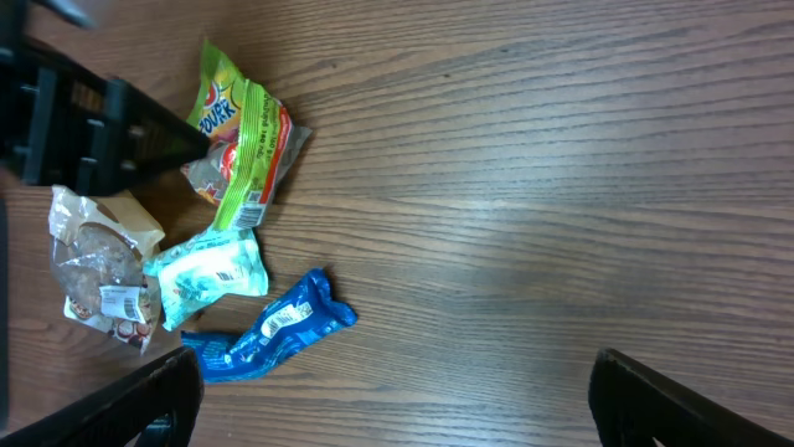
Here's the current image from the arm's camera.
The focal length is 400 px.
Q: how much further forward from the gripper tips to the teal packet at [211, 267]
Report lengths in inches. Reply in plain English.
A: Along the tool axis, the teal packet at [211, 267] sits beyond the tool tip by 9.3 inches.
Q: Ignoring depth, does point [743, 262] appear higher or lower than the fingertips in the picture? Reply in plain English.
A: Point [743, 262] is higher in the picture.
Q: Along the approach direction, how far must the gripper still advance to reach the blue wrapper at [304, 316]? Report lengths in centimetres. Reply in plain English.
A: In the pointing direction, the distance still to close between the jaws and the blue wrapper at [304, 316] is 20.1 centimetres.
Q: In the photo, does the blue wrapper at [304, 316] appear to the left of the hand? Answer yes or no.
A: yes
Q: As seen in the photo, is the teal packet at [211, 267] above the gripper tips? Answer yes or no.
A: Yes.
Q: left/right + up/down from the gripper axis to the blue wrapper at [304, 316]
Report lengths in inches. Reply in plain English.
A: The in-plane displacement from the gripper axis to the blue wrapper at [304, 316] amounts to 3.0 inches left and 5.5 inches down.
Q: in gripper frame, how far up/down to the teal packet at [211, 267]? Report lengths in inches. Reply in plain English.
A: The gripper's vertical error to the teal packet at [211, 267], expressed in its own frame, is 4.5 inches down.
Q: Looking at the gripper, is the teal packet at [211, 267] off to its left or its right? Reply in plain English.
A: The side of the gripper that the teal packet at [211, 267] is on is the left.
